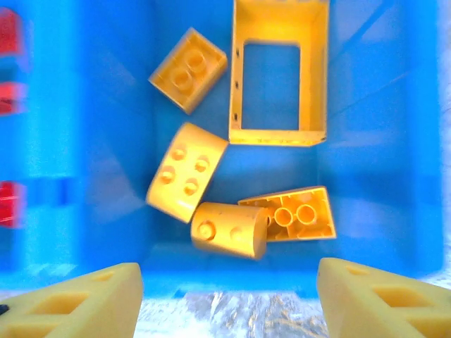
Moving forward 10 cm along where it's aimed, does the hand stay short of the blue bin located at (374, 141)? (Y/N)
N
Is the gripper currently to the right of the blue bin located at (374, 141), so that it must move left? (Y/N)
N
